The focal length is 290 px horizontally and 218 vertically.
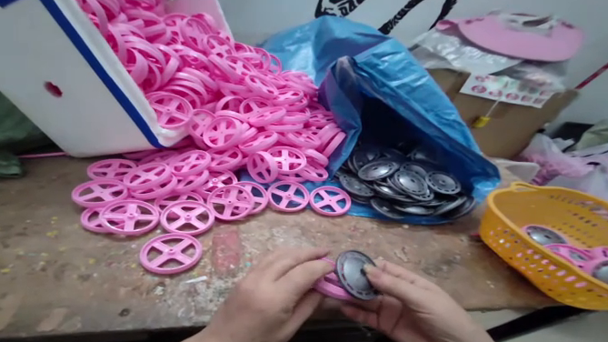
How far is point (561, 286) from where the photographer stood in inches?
12.71

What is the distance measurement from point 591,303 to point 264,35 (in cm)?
128.5

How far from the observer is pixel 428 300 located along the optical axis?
0.23 m

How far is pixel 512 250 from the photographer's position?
368 millimetres

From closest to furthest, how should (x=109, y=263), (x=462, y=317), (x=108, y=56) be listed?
(x=462, y=317) < (x=109, y=263) < (x=108, y=56)

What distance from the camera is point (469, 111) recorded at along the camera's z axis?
1.06 m

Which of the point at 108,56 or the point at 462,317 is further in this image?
the point at 108,56

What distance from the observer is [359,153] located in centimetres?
55.9

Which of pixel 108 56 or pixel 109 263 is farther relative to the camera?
pixel 108 56

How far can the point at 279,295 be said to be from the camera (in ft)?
0.65

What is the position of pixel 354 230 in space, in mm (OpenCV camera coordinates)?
(72, 115, 411)

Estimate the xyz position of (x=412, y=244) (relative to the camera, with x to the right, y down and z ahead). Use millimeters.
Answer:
(153, 139, 406)

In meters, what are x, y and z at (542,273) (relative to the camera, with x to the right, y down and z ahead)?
(0.280, 0.161, 0.339)

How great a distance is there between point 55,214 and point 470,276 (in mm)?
547

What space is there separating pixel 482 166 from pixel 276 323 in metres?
0.44

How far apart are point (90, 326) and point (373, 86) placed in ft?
1.65

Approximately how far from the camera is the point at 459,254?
40.0 cm

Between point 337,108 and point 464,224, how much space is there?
0.32 m

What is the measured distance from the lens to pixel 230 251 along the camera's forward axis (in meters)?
0.34

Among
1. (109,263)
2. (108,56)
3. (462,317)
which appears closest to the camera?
(462,317)

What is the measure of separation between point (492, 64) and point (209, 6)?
853mm

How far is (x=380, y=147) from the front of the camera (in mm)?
577
